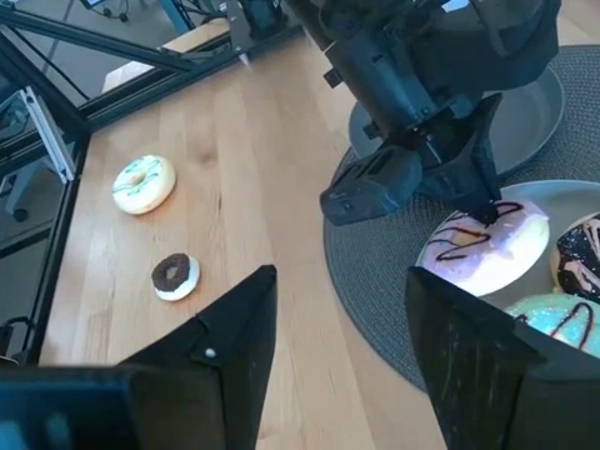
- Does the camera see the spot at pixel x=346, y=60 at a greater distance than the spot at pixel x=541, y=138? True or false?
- False
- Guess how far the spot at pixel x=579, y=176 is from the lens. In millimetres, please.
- 323 mm
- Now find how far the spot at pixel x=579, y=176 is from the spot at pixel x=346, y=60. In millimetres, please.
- 226 mm
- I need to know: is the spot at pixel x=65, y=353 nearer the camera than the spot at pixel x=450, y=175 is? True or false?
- False
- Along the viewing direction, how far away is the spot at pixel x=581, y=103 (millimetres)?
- 361 mm
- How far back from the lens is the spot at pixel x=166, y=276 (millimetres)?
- 415 mm
